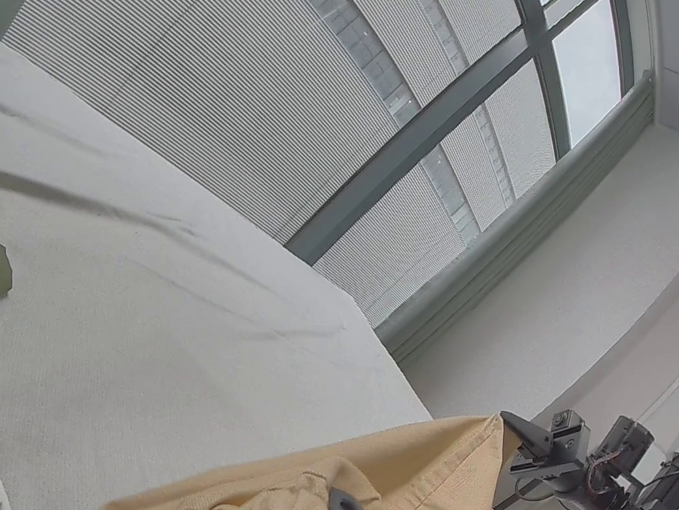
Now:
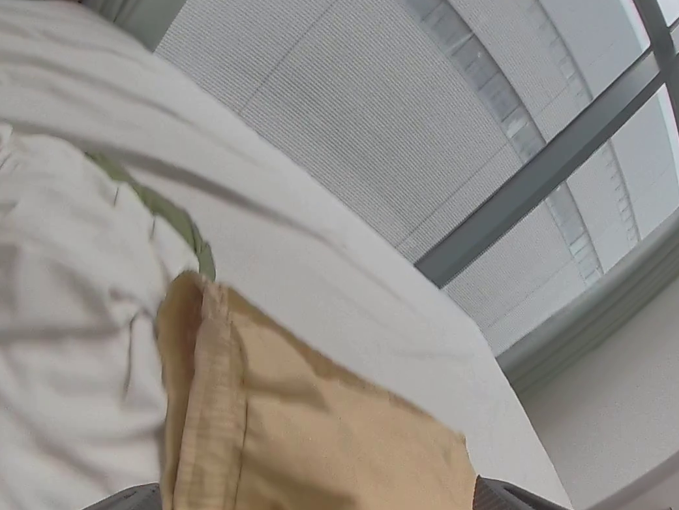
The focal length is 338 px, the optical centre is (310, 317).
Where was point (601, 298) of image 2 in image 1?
[477, 258]
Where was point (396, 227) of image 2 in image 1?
[272, 204]
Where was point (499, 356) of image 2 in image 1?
[382, 322]
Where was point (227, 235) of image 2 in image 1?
[39, 236]
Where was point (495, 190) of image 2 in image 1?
[365, 162]
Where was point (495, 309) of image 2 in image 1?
[376, 275]
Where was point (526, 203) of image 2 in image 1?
[395, 173]
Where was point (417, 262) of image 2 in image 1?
[290, 238]
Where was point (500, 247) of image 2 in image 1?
[374, 217]
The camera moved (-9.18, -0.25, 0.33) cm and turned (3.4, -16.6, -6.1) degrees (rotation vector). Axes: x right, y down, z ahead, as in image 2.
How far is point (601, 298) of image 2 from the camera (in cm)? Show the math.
In image 1: (477, 258)
Lens distortion: too large to triangulate
Depth ≈ 138.2 cm
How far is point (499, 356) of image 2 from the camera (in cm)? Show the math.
In image 1: (382, 322)
Lens distortion: too large to triangulate
Depth ≈ 168.3 cm
